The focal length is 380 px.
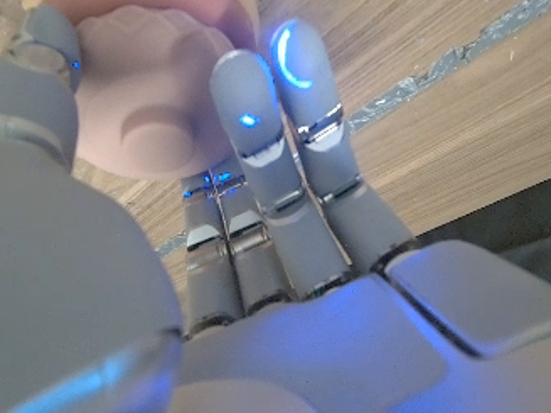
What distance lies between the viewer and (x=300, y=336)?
71 millimetres

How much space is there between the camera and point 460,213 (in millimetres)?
427

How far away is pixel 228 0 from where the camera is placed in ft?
0.429

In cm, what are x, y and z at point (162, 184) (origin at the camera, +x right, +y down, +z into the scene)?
(-8.1, -1.4, 26.6)

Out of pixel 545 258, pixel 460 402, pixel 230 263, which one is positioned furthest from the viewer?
pixel 545 258

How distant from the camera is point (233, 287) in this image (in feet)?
0.405

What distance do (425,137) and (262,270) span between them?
21.3cm

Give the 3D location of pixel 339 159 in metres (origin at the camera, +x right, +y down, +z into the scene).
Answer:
(0.019, -0.013, 0.114)

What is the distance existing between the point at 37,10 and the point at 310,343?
0.352ft

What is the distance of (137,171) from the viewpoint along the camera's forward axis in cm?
13.8

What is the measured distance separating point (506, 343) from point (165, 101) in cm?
10.8

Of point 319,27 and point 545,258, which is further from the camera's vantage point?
point 545,258

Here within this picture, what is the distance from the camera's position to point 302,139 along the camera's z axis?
113mm

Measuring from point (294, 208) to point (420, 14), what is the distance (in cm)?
13.5

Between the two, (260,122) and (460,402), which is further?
(260,122)

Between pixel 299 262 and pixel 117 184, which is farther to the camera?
pixel 117 184

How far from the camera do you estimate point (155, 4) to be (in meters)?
0.119

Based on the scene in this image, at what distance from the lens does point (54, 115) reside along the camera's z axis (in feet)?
0.272

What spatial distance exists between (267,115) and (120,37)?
0.170 feet

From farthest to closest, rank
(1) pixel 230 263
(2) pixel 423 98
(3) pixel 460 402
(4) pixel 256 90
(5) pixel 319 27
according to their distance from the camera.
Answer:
(2) pixel 423 98 → (5) pixel 319 27 → (1) pixel 230 263 → (4) pixel 256 90 → (3) pixel 460 402

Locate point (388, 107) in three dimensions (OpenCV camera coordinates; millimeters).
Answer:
(72, -58, 248)

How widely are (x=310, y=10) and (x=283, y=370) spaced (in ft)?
0.512

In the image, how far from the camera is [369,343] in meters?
0.067
